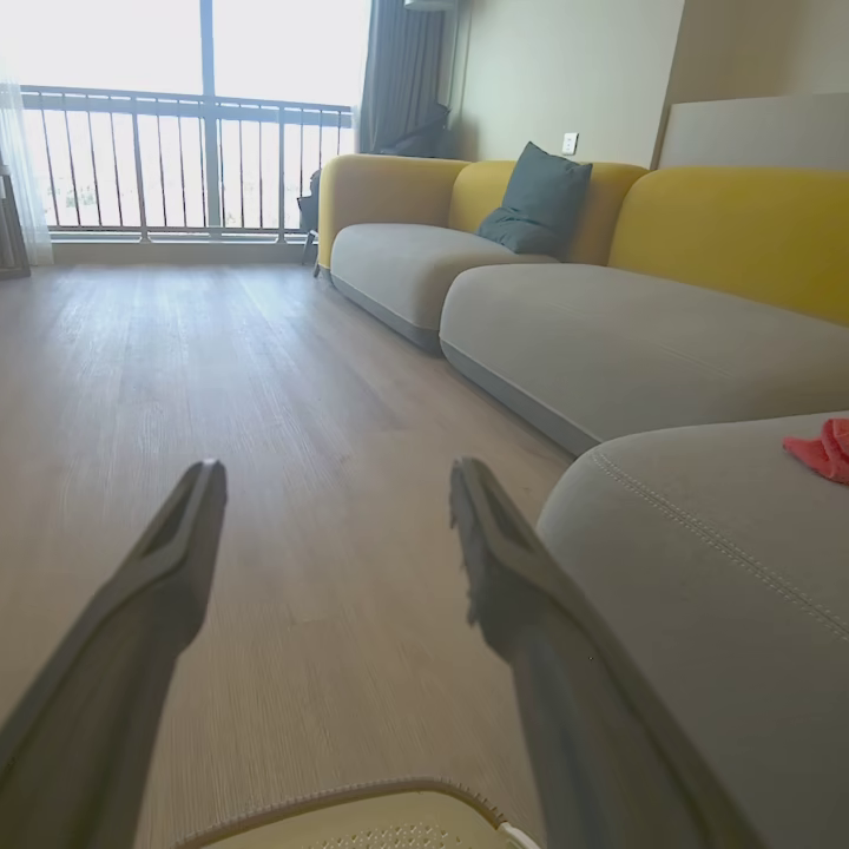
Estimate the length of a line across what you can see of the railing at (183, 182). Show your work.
Physical size ≈ 75.7 cm
Opposite edges: (181, 232), (189, 95)
Apparent size = √((189 - 181)² + (232 - 95)²) = 137 px
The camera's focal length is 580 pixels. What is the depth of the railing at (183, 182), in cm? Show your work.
Depth = focal length · physical size / apparent size = 580 · 75.7 / 137 = 320.5 cm
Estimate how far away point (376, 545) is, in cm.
100.5
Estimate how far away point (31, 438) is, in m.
1.318
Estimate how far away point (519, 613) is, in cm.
7.6
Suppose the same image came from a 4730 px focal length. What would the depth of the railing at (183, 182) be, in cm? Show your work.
Depth = focal length · physical size / apparent size = 4730 · 75.7 / 137 = 2613.6 cm
